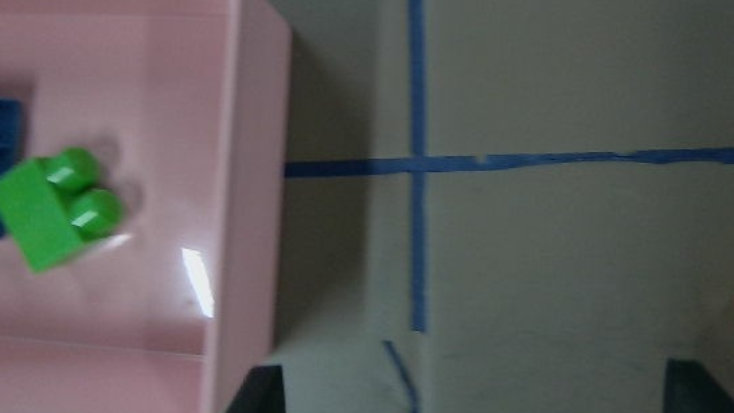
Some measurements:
From the hand's current position, the green brick is to the left.
Ignoring sideways offset, the green brick is ahead of the fingertips along the tool axis by 0.222 meters.
